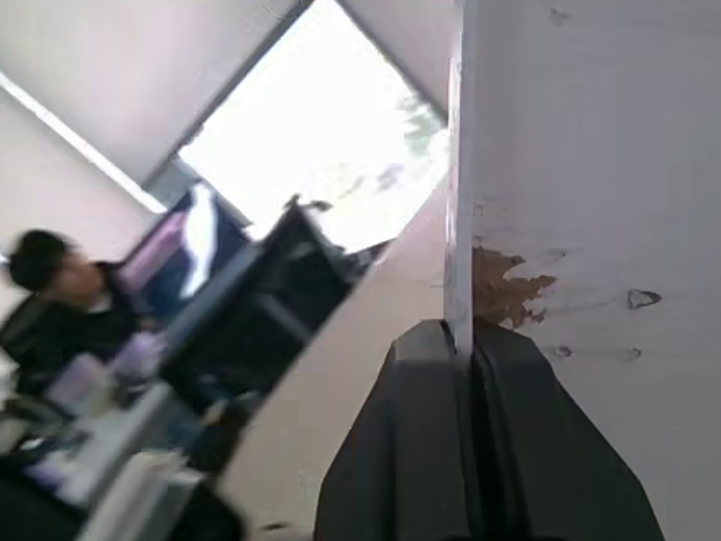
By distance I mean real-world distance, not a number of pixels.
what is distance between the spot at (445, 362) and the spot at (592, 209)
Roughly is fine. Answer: It comes to 5 centimeters.
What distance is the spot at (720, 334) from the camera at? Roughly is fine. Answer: 11 centimeters or so.
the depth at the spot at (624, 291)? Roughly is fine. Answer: The camera is 11 centimeters from the spot at (624, 291).
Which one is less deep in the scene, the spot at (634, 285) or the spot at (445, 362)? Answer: The spot at (445, 362) is the nearer one.
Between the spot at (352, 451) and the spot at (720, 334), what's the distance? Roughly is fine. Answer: That's roughly 8 centimeters.
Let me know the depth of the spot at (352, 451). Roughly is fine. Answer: Depth: 7 centimeters.
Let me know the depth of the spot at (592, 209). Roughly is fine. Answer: The depth is 11 centimeters.
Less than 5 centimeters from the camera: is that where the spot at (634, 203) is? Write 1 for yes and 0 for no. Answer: 0
